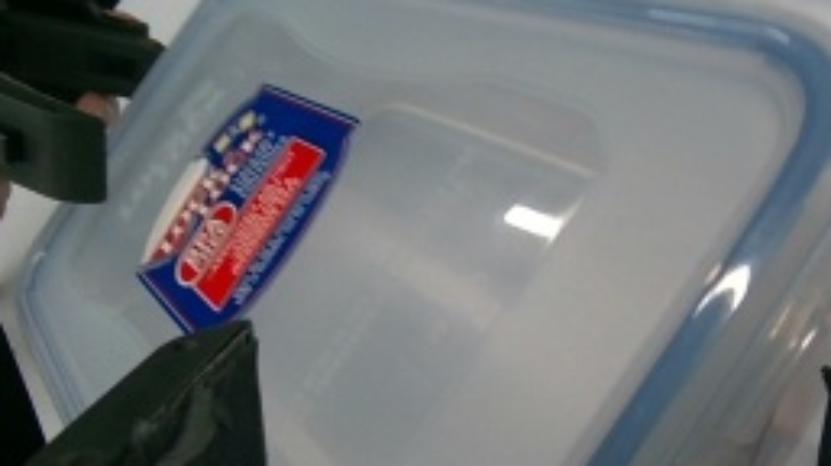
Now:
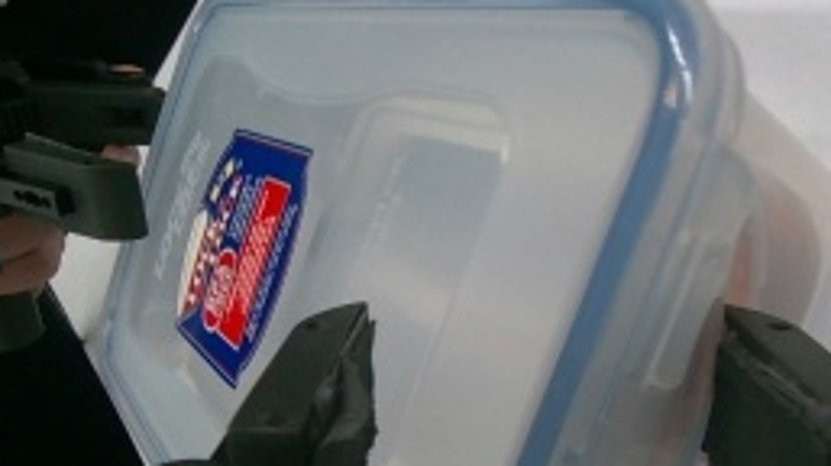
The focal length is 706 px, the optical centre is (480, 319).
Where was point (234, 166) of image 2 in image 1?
moved
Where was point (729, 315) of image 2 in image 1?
moved
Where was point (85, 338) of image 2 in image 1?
out of view
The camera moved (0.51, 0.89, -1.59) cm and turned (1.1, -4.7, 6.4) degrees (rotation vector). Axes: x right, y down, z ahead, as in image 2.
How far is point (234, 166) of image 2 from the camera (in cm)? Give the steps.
Match in image 1: it moved, so can't triangulate
Estimated depth ≈ 20.1 cm
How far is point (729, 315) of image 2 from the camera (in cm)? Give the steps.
Match in image 1: it moved, so can't triangulate
Estimated depth ≈ 9.4 cm
